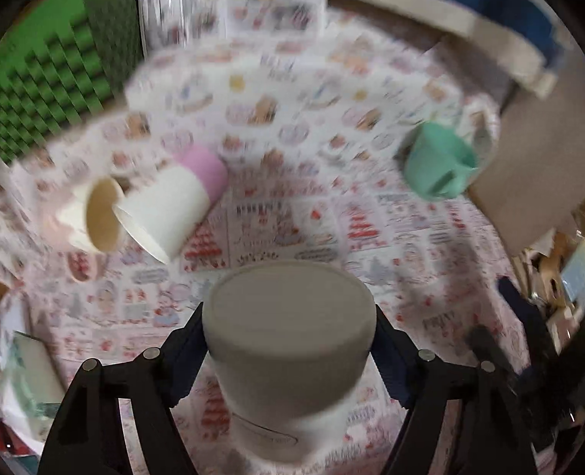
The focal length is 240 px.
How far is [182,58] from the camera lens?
0.543 feet

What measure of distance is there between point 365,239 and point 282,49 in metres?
0.223

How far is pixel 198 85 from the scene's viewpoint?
0.548 feet

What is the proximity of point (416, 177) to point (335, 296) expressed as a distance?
257 mm

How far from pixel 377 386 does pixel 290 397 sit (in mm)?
153

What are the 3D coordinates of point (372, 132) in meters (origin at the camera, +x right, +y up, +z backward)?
(0.105, 0.139, -0.276)

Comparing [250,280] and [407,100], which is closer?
[250,280]

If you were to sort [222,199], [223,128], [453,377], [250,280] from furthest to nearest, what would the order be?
[222,199] → [223,128] → [250,280] → [453,377]

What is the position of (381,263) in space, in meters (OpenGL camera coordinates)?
(0.097, -0.028, -0.242)

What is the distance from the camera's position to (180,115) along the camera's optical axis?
0.188 meters

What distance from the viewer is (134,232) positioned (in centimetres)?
21.0

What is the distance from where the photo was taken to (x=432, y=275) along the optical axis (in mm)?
241

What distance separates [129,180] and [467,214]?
1.601ft

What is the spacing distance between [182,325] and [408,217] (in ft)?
0.944

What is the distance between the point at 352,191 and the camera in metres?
0.289

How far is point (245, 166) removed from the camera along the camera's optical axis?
282mm

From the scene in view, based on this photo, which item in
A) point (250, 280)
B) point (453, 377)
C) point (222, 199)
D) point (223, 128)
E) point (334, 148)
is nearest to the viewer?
point (453, 377)

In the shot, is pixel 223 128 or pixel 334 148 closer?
pixel 223 128

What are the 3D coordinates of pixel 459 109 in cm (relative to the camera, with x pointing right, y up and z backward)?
(24.5, 18.9, -24.3)

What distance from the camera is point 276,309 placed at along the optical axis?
0.304 ft

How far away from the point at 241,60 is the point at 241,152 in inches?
4.50

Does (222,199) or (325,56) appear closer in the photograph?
(325,56)

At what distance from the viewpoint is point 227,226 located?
0.247 meters
